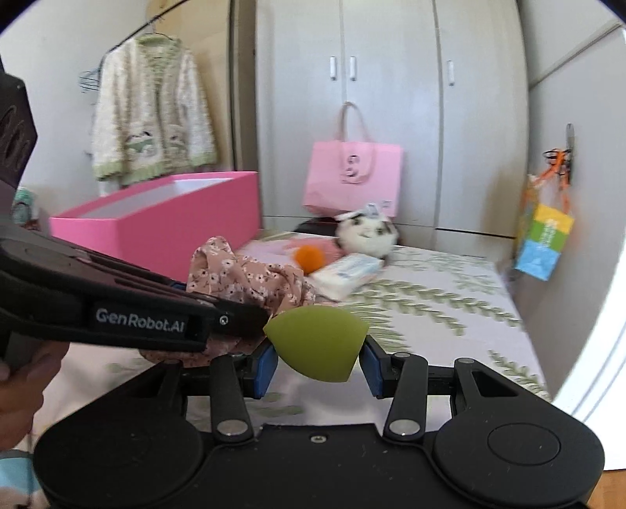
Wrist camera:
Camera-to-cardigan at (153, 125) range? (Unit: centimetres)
~87.9 cm.
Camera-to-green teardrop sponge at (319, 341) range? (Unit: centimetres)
~12.9 cm.
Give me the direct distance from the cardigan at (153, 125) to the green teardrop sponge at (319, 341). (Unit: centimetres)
~116.0 cm.
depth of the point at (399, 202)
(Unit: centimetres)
~101.7 cm.
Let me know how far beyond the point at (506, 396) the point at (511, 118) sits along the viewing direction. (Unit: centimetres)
~68.1 cm.
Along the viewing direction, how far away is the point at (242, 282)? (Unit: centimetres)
~15.9 cm.
